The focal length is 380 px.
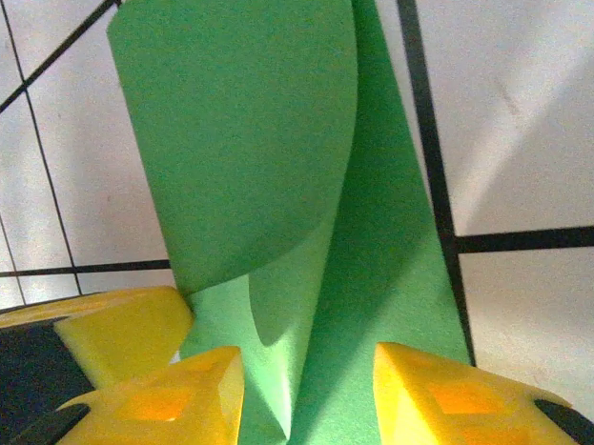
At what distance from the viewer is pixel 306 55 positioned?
0.309 feet

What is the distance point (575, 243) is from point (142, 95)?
138 mm

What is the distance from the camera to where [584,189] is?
6.6 cm

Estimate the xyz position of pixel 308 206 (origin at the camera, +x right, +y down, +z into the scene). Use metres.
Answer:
(0.003, -0.004, 0.103)

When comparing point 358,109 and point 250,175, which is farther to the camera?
point 250,175

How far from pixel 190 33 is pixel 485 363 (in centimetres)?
12.2

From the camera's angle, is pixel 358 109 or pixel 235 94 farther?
pixel 235 94

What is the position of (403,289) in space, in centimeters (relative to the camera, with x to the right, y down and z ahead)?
(2.6, 1.6, 9.1)

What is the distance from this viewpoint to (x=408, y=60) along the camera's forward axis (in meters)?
0.080

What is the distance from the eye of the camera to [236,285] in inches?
4.83

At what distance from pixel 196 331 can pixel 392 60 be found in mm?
111

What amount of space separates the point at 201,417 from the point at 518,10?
0.294ft

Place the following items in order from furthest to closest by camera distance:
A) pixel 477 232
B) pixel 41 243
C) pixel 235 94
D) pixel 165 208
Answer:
pixel 41 243 > pixel 165 208 > pixel 235 94 > pixel 477 232

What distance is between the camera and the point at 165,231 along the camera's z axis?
0.477 feet

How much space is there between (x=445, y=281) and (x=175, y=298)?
8.9 centimetres

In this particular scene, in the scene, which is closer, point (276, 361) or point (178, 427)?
point (178, 427)

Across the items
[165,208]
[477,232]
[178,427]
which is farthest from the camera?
[165,208]

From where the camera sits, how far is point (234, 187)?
11.9 cm

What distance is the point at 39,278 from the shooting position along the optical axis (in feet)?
0.791

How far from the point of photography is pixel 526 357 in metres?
0.078

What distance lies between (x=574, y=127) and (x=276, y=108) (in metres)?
0.068

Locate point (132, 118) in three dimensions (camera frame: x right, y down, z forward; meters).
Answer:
(-0.063, -0.040, 0.144)

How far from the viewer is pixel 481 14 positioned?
0.071 metres
